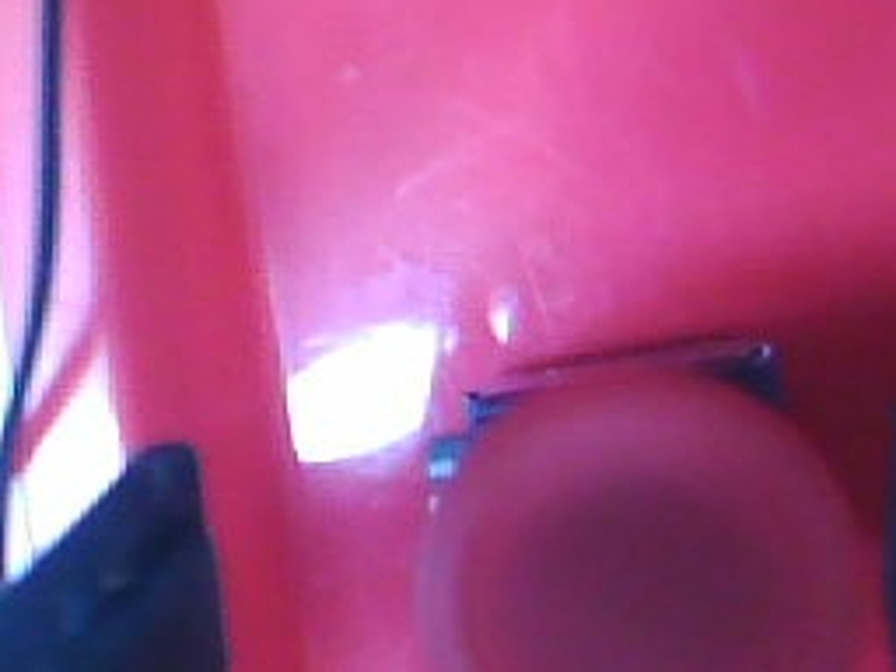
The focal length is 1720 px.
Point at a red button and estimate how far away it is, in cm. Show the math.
Location: (635, 572)
Edges: (424, 652), (853, 520)
Size in the image = sqrt((853 - 424)**2 + (652 - 520)**2) = 449 px
Actual size ~ 3.8 cm
Distance from the camera = focal length * actual size / size in the image = 1720 * 3.8 / 449 = 14.6 cm
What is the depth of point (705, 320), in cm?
22.1
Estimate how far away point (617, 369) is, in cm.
22.0
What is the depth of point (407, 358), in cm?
22.1
